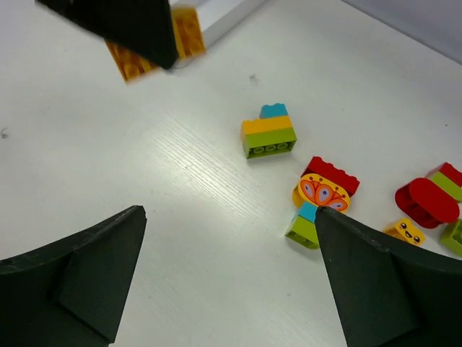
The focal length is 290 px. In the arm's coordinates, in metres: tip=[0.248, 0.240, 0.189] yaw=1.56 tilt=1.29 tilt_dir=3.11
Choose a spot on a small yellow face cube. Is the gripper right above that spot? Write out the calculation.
Small yellow face cube: at (403, 229)
Spot straight below the gripper: (222, 262)
Offset right in the image ≈ 0.202 m
Offset up in the image ≈ 0.031 m
Image right, in the arm's axes = (cos(yaw), sin(yaw)) = (cos(1.56), sin(1.56)) = (0.011, 1.000)
Image up, in the arm's axes = (-sin(yaw), cos(yaw)) = (-1.000, 0.011)
Move = offset right · image right + offset up · image up = 0.202 · (0.011, 1.000) + 0.031 · (-1.000, 0.011) = (-0.029, 0.202) m
Goal = tip + move = (0.248, 0.240) + (-0.029, 0.202) = (0.219, 0.442) m
Length of the move = √((-0.029)² + 0.202²) = 0.204 m
Lined up (within 0.02 m)? 0.204 ≥ 0.02, so no
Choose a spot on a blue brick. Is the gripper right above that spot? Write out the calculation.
Blue brick: at (276, 110)
Spot straight below the gripper: (222, 262)
Offset right in the image ≈ 0.069 m
Offset up in the image ≈ 0.188 m
Image right, in the arm's axes = (cos(yaw), sin(yaw)) = (cos(1.56), sin(1.56)) = (0.011, 1.000)
Image up, in the arm's axes = (-sin(yaw), cos(yaw)) = (-1.000, 0.011)
Move = offset right · image right + offset up · image up = 0.069 · (0.011, 1.000) + 0.188 · (-1.000, 0.011) = (-0.187, 0.071) m
Goal = tip + move = (0.248, 0.240) + (-0.187, 0.071) = (0.061, 0.311) m
Length of the move = √((-0.187)² + 0.071²) = 0.200 m
Lined up (within 0.02 m)? 0.200 ≥ 0.02, so no
